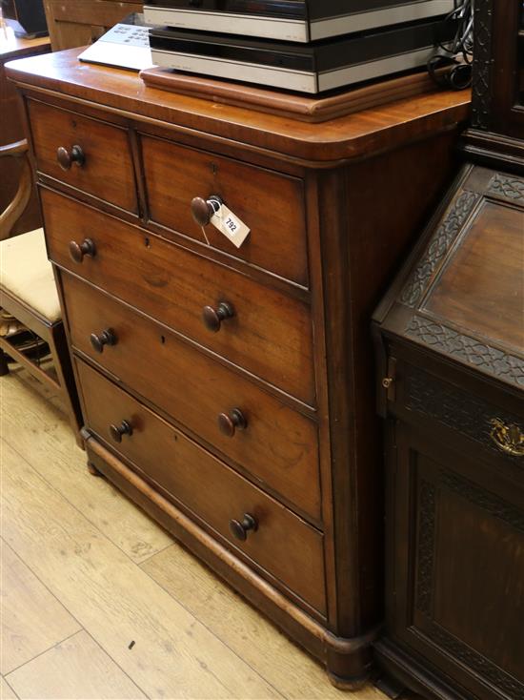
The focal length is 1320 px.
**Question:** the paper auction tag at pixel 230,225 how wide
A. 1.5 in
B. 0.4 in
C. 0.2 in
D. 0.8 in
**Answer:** A

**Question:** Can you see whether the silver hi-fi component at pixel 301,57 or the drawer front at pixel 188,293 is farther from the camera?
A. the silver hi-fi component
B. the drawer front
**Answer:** B

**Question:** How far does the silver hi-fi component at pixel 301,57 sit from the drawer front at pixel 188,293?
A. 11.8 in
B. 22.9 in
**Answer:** B

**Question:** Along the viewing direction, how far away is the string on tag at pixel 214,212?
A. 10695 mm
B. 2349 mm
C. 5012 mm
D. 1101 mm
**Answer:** B

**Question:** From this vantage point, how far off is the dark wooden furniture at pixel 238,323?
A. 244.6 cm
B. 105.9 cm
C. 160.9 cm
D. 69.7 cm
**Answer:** A

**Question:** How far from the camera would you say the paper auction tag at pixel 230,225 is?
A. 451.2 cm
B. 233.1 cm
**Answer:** B

